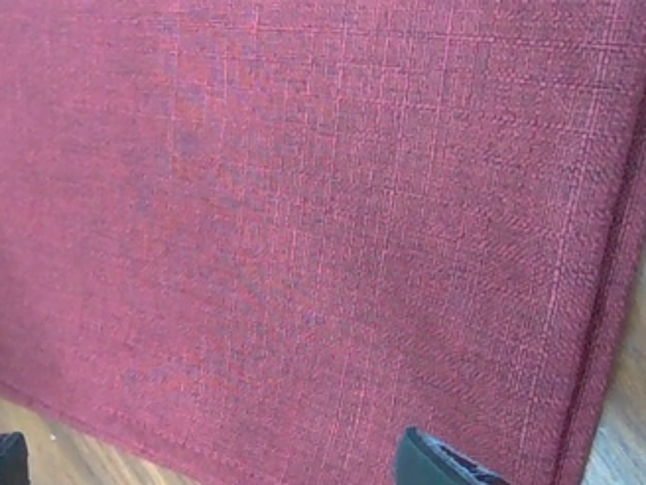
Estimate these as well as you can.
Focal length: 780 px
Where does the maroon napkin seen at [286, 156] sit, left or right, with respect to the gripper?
Right
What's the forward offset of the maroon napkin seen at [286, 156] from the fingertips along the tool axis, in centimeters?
About 8.8 centimeters
